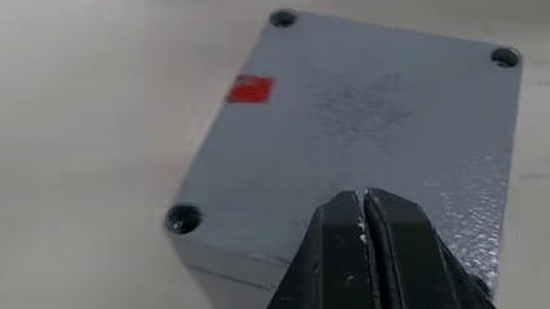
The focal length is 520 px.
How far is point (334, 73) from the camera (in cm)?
13.3
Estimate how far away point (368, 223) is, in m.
0.08
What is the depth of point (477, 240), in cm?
10.1
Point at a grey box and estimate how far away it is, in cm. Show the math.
Location: (405, 114)
Endpoints: (196, 157), (505, 193)
Apparent size = √((505 − 196)² + (193 − 157)²) = 311 px
Real size ≈ 6.9 cm
Depth = focal length × real size / apparent size = 520 × 6.9 / 311 = 11.5 cm
